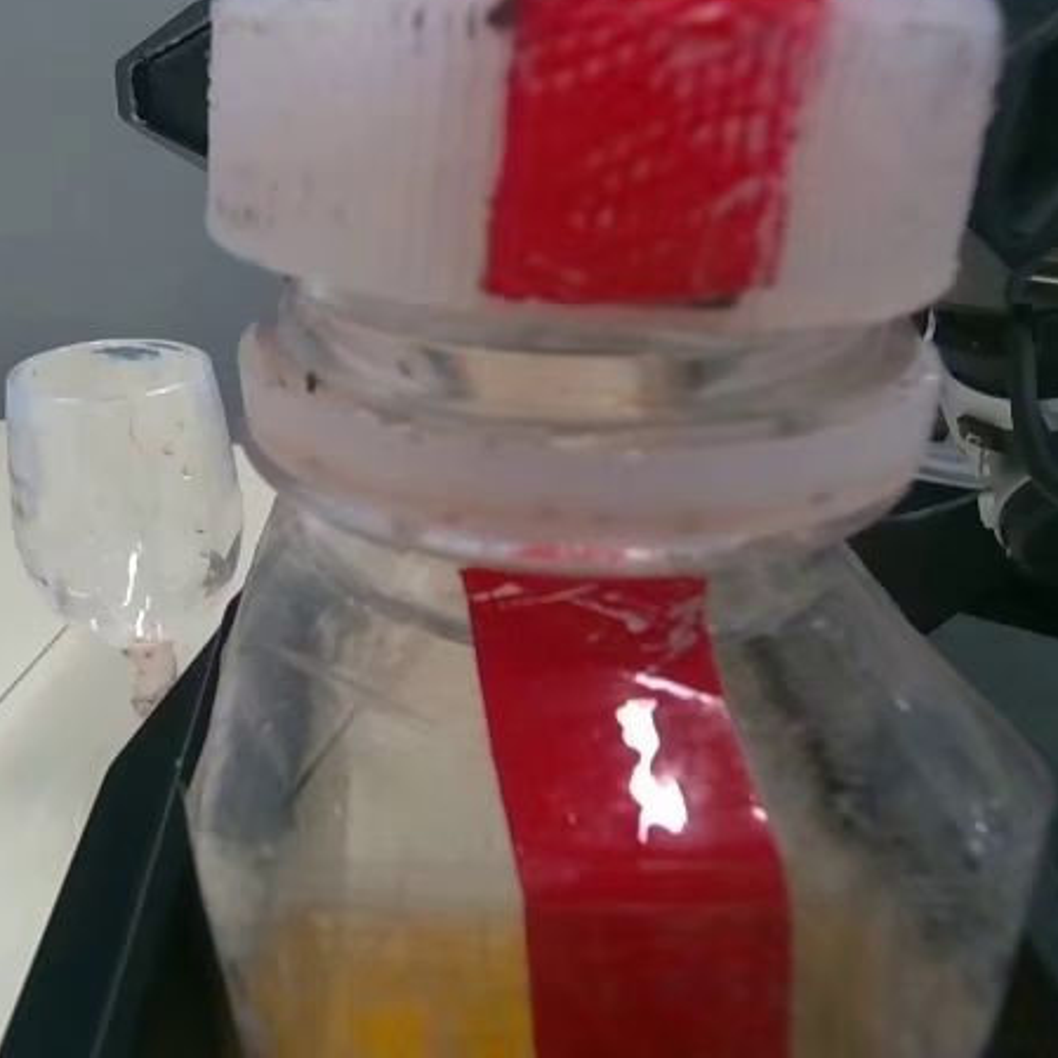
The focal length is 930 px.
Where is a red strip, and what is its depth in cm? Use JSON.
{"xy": [660, 57], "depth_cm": 5.8}
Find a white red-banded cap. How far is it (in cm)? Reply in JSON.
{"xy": [446, 128], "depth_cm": 6.1}
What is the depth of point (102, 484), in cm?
26.1
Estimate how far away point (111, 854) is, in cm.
6.3
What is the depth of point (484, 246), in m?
0.064
